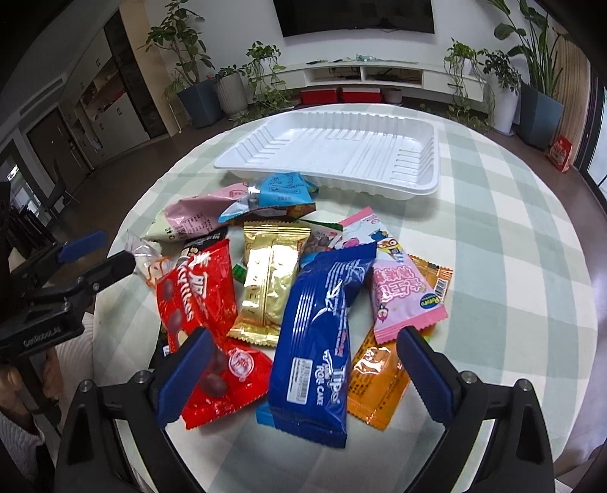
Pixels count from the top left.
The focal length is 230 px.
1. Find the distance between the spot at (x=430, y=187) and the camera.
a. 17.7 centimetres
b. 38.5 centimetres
a.
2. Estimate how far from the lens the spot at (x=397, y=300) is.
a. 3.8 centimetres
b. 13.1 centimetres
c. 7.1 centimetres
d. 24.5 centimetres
b.
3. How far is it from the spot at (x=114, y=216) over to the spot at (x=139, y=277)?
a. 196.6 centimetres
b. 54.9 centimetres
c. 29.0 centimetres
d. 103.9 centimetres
a.
